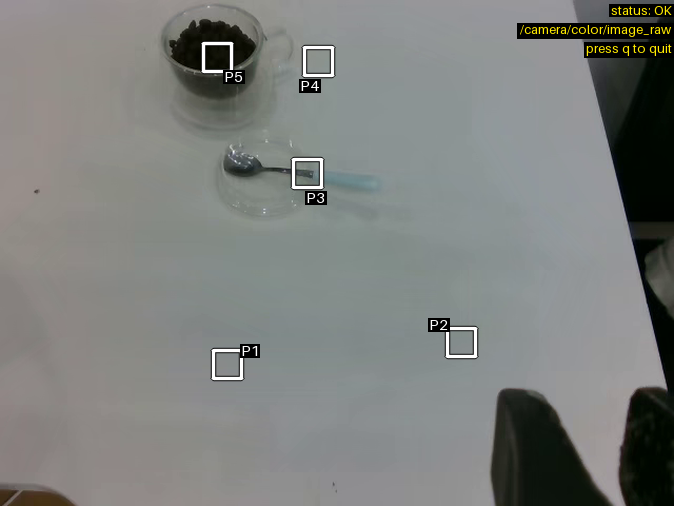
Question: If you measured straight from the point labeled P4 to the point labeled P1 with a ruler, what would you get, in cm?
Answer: The distance is about 32.4 centimetres.

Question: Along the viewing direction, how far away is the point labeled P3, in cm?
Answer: 56.7 centimetres.

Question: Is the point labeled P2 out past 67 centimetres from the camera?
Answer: no

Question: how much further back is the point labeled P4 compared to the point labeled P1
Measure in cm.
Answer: The point labeled P4 sits 16.0 centimetres further back.

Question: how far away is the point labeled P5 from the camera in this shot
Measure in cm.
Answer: 54.6 centimetres, roughly.

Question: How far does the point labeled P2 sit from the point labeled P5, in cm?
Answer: It's about 31.1 centimetres.

